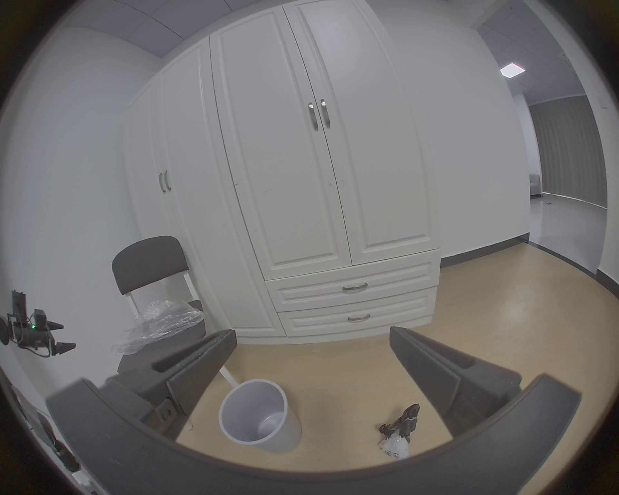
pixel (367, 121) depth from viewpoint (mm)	498
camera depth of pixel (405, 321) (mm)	746
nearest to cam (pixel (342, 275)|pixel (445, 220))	pixel (342, 275)
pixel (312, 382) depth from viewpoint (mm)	634
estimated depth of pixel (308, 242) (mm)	672
